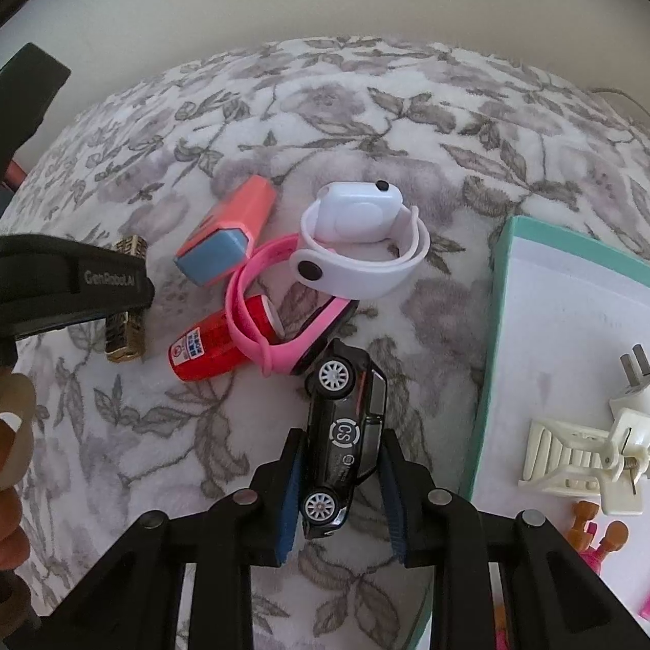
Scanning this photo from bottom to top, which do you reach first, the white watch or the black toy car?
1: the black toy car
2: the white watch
1
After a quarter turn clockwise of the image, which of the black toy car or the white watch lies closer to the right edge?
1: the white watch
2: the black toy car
1
